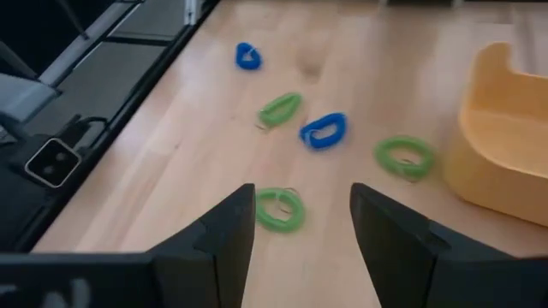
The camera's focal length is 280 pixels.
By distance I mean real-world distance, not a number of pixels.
line length the point at x=294, y=159 to the point at x=389, y=218 - 234mm
line length the point at x=405, y=170 to the point at x=71, y=216 - 361mm
line length the point at x=130, y=247 to the point at x=479, y=135 - 374mm
the point at x=71, y=216 z-depth - 304mm
